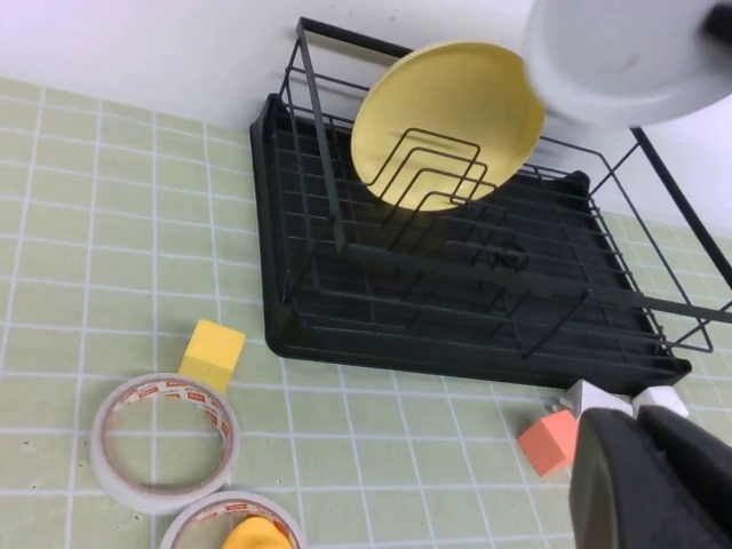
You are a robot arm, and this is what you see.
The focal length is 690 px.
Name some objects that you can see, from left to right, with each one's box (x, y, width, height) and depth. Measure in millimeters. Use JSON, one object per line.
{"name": "tape roll", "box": [90, 374, 150, 141], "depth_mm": 420}
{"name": "tape roll", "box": [159, 491, 148, 58], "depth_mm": 440}
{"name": "yellow object", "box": [178, 319, 68, 74], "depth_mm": 479}
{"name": "black dish rack", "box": [250, 18, 482, 377], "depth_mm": 526}
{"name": "yellow plate", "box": [351, 42, 193, 168], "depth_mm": 656}
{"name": "orange block", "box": [518, 409, 61, 67], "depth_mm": 561}

